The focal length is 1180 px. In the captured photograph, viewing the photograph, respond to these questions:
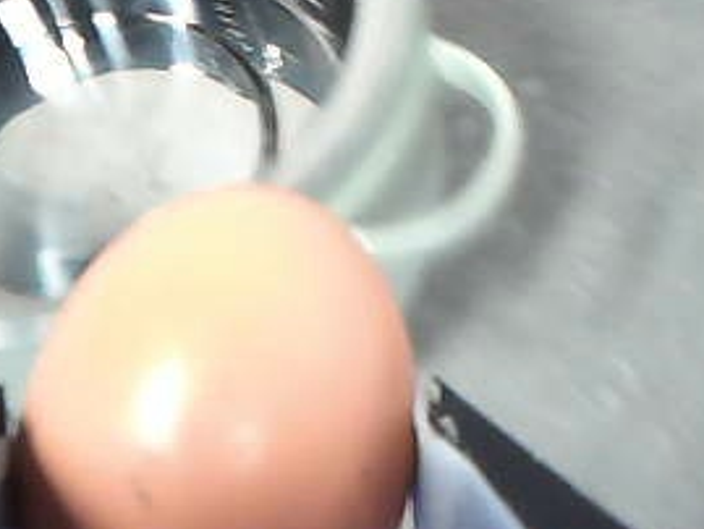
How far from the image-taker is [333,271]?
4.71 inches

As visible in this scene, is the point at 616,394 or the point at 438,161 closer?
the point at 438,161

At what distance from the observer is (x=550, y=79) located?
474 millimetres

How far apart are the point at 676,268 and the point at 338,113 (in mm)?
171

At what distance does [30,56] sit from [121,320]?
0.371 m

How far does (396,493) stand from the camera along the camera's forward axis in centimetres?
12.0

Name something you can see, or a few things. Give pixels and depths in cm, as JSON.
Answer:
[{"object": "brown-orange egg", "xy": [215, 438], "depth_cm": 10.7}]

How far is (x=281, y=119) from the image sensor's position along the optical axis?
43.5 centimetres

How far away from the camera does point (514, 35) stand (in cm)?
48.5

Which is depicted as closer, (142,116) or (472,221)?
(472,221)

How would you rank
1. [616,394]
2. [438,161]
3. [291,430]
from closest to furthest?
[291,430] → [438,161] → [616,394]

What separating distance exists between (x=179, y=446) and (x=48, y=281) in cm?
32.7

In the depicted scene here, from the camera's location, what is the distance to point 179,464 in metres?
0.106

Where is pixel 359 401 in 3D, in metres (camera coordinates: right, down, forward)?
(0.001, 0.013, 0.114)

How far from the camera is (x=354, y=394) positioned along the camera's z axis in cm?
11.4

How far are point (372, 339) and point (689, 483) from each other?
29.9 centimetres

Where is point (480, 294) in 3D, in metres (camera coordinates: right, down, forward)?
(0.045, 0.010, 0.430)

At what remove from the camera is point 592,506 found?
0.346 feet
